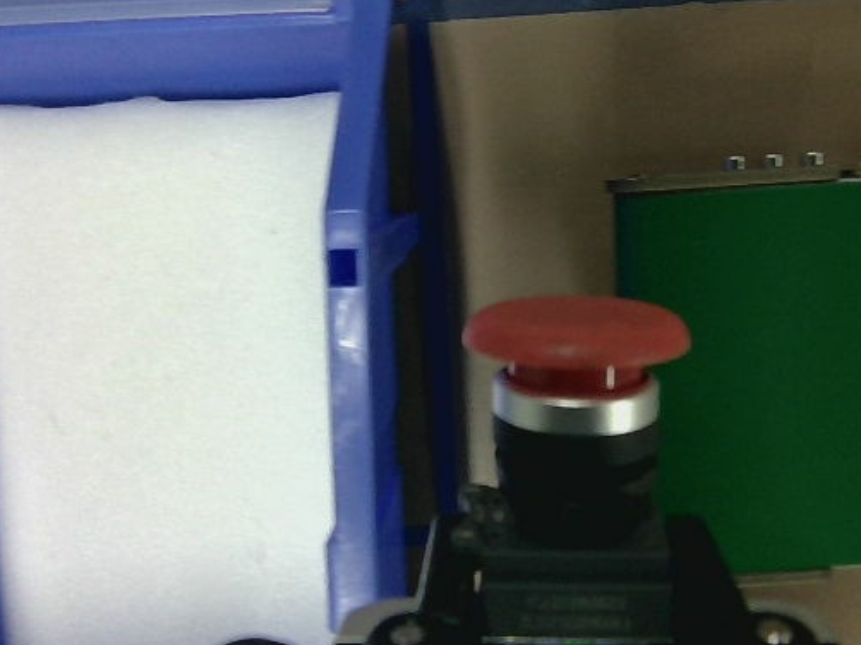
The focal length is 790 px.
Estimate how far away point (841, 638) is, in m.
0.390
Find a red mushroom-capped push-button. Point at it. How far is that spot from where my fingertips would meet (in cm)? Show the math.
Where the fingertips would meet: at (580, 560), depth: about 16.0 cm
Red mushroom-capped push-button: at (566, 345), depth: about 15.8 cm
Ahead = object depth - fingertip depth = 15.8 - 16.0 = -0.2 cm
Right of the fingertips: about -0.3 cm
Down from the fingertips: about -4.4 cm
Total distance = sqrt(ahead^2 + right^2 + down^2) = sqrt((-0.2)^2 + (-0.3)^2 + (-4.4)^2) = 4.4 cm
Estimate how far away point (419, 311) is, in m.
0.353
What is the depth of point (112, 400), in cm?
33.9
